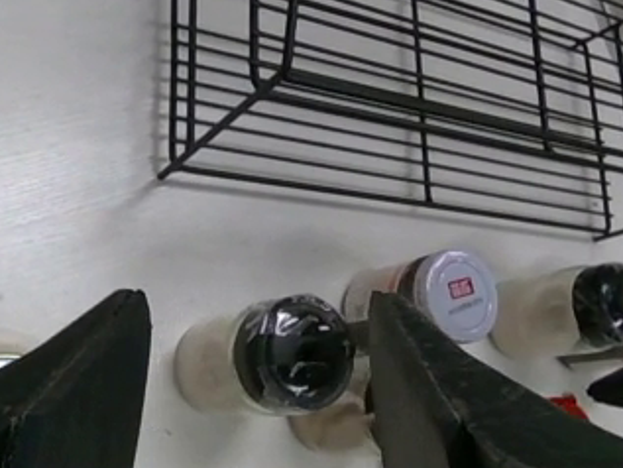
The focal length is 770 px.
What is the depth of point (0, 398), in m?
0.09
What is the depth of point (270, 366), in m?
0.39
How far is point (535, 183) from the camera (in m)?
0.68
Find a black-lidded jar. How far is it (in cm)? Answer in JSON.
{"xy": [276, 358], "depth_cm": 39.1}
